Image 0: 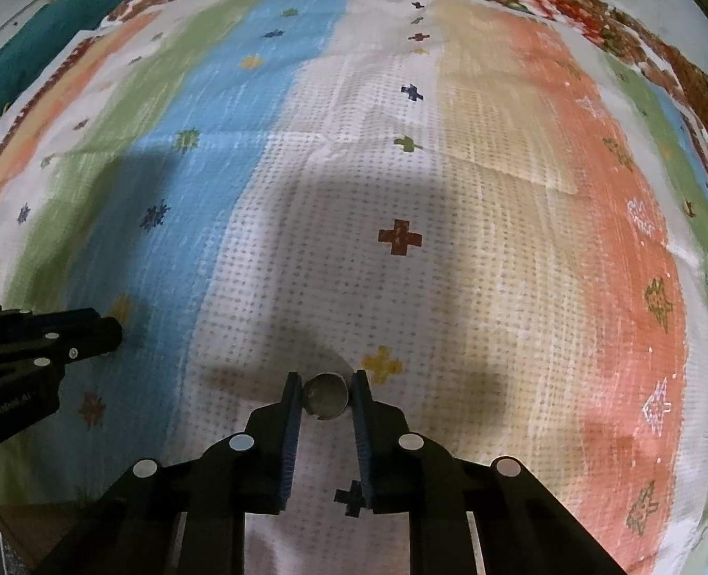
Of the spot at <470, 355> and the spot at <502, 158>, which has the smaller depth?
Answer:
The spot at <470, 355>
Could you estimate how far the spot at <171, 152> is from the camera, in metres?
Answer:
Approximately 0.176 m
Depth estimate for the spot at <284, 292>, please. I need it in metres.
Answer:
Approximately 0.139 m
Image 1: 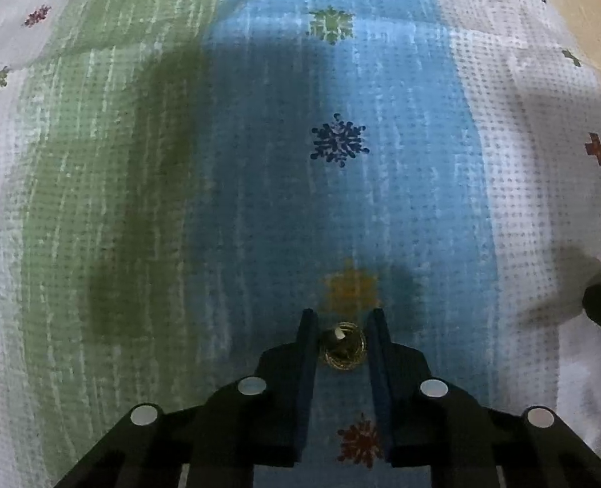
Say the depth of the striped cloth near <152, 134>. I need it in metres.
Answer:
Approximately 0.131 m
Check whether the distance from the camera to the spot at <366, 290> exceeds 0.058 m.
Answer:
Yes
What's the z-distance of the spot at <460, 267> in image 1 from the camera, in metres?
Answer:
Approximately 0.126 m
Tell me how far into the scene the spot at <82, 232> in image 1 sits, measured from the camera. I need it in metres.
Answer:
Approximately 0.123 m
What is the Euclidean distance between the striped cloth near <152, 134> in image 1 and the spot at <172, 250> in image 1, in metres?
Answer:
Approximately 0.049 m
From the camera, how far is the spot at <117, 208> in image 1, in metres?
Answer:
Approximately 0.125 m
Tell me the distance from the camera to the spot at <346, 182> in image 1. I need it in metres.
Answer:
Approximately 0.130 m
